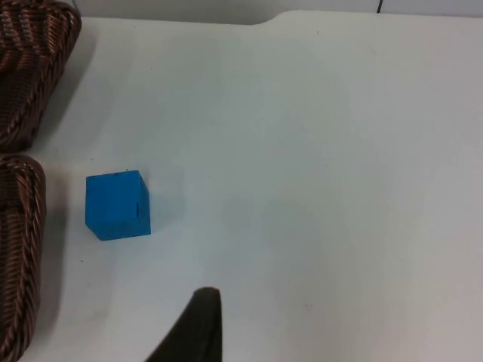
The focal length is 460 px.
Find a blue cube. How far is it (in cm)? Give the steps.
Location: (117, 204)
Edge pixels: (112, 173), (121, 238)
Span in the image = sqrt((121 - 112)**2 + (238 - 173)**2) = 66 px
Physical span ~ 6.6 cm
Distance = focal length * physical span / span in the image = 460 * 6.6 / 66 = 46.0 cm
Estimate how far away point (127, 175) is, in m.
0.437
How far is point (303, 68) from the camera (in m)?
0.548
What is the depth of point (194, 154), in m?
0.503
